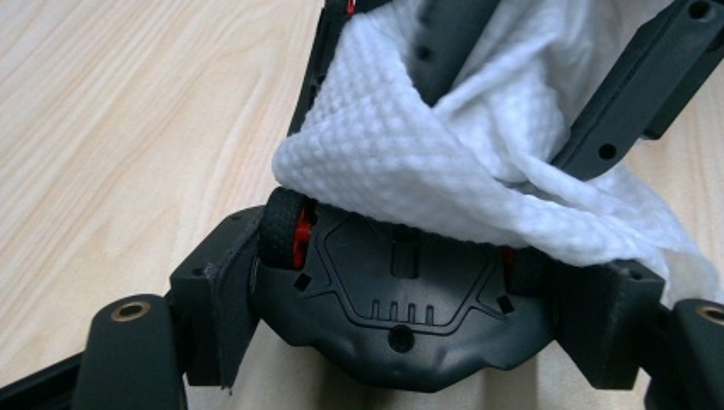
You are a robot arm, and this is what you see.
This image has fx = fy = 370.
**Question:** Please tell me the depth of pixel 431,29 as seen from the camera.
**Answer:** 3.3 inches

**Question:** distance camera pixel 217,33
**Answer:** 7.2 inches

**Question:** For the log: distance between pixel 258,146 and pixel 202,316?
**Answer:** 3.7 inches

